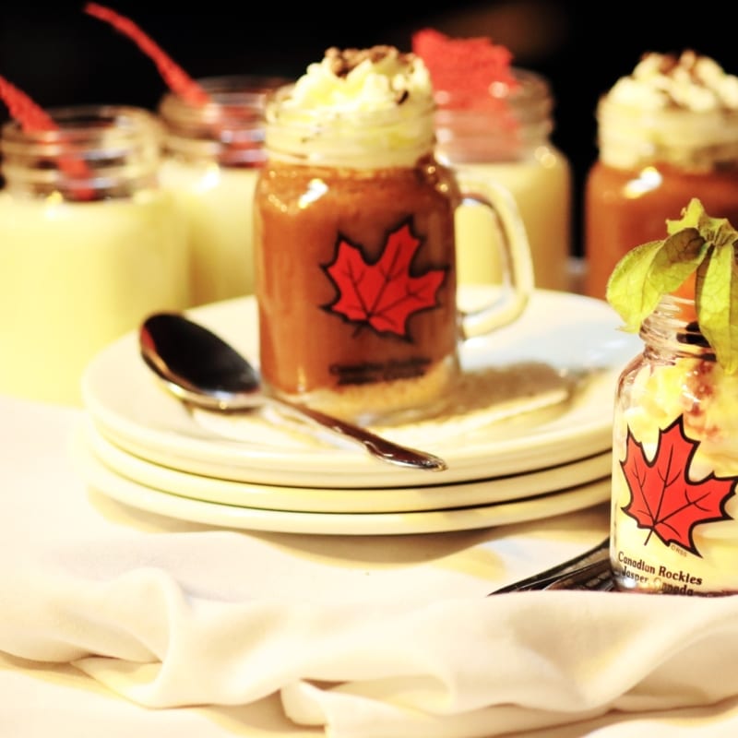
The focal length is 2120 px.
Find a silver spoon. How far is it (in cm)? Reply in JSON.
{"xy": [240, 383], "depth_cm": 64.4}
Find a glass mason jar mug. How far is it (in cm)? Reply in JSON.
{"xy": [370, 259], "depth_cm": 61.8}
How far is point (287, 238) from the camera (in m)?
0.618
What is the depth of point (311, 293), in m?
0.620
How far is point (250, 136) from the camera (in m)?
0.786
